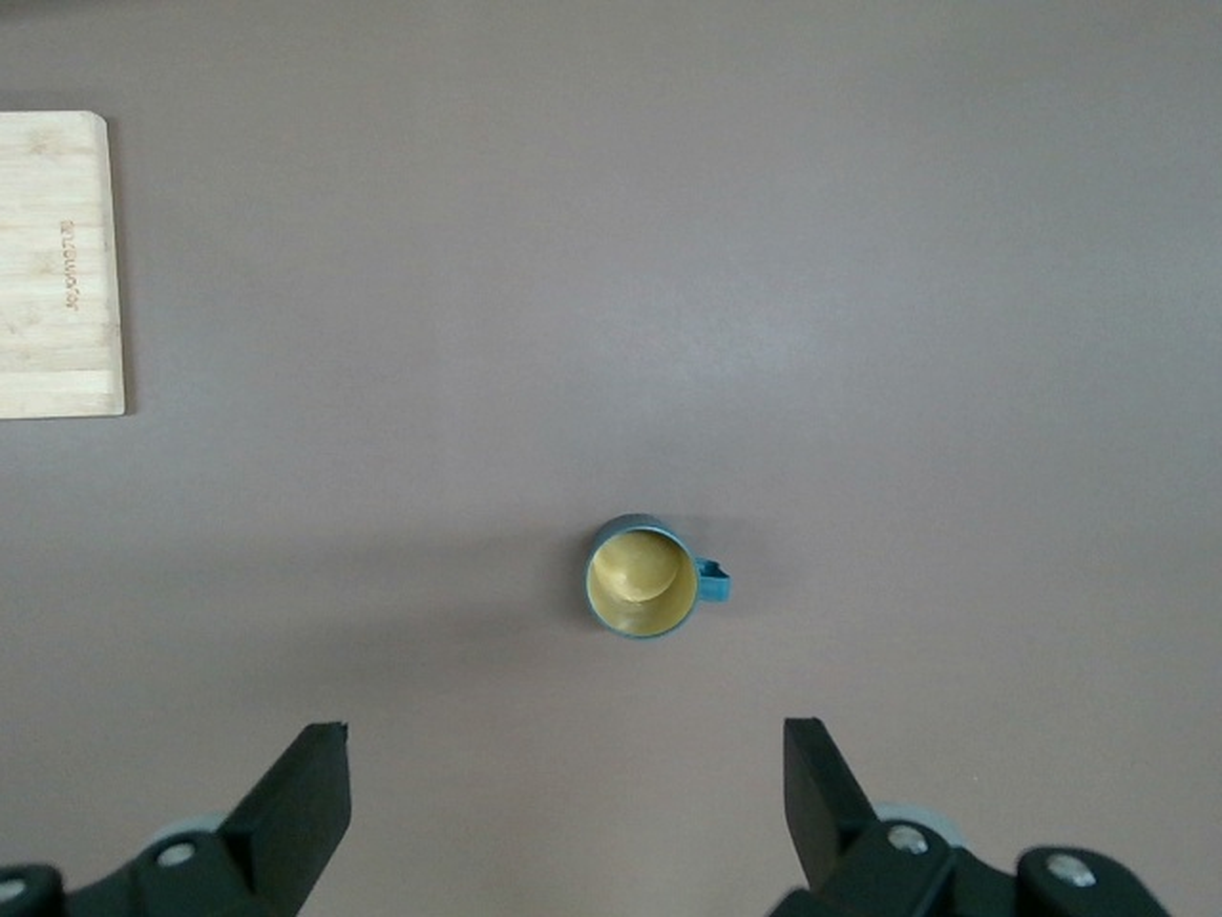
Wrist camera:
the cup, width 98 mm.
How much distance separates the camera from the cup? 613 mm.
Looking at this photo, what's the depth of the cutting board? 595 mm.
